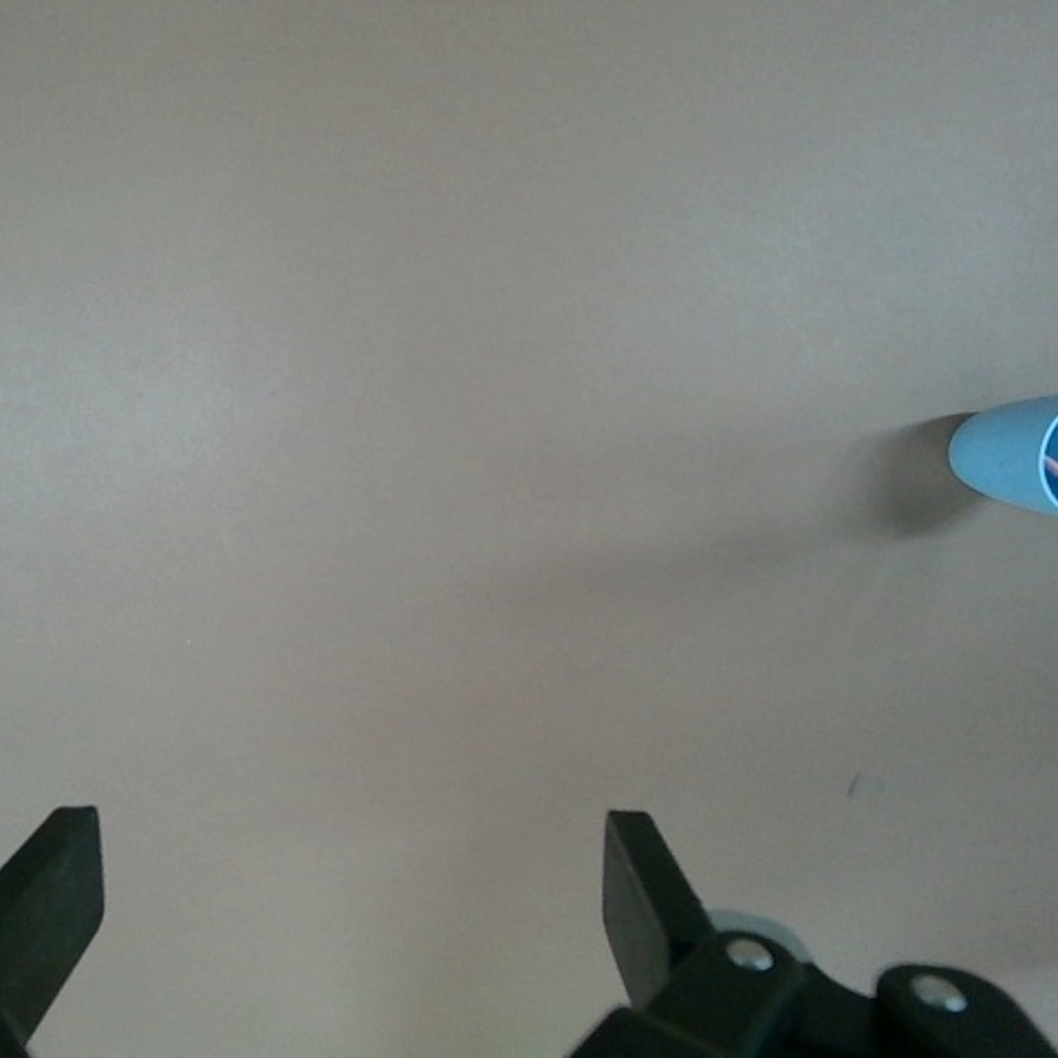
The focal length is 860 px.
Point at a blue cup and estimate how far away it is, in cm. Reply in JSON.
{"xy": [999, 450], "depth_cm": 53.6}
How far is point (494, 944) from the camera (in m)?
0.635
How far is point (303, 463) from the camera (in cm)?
58.7
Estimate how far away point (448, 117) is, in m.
0.559
